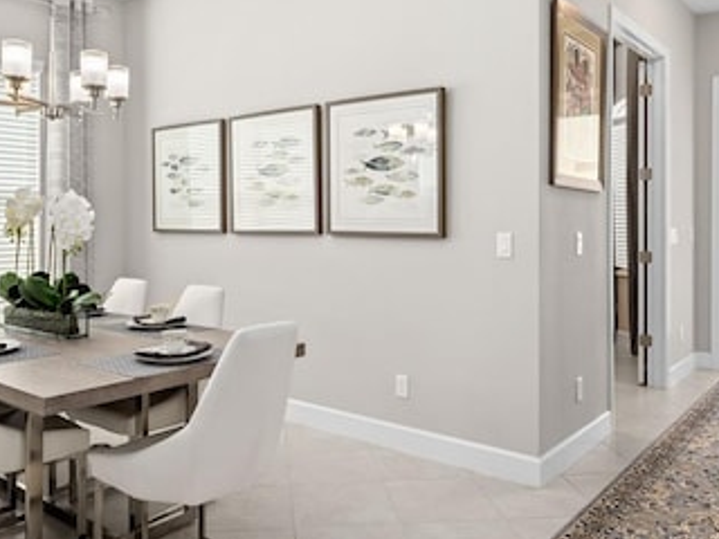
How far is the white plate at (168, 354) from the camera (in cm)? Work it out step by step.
Edges: (135, 356), (212, 351)
True size ≈ 26.6 cm
Apparent size = √((212 - 135)² + (356 - 351)²) = 77 px
Focal length ≈ 700 px
Depth = focal length × true size / apparent size = 700 × 26.6 / 77 = 241.8 cm
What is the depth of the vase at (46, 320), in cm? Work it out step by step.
Edges: (2, 318), (88, 326)
True size ≈ 36.2 cm
Apparent size = √((88 - 2)² + (326 - 318)²) = 86 px
Depth = focal length × true size / apparent size = 700 × 36.2 / 86 = 294.7 cm
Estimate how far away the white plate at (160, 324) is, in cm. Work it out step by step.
Edges: (128, 324), (187, 324)
True size ≈ 25.9 cm
Apparent size = 187 - 128 = 59 px
Depth = focal length × true size / apparent size = 700 × 25.9 / 59 = 307.3 cm
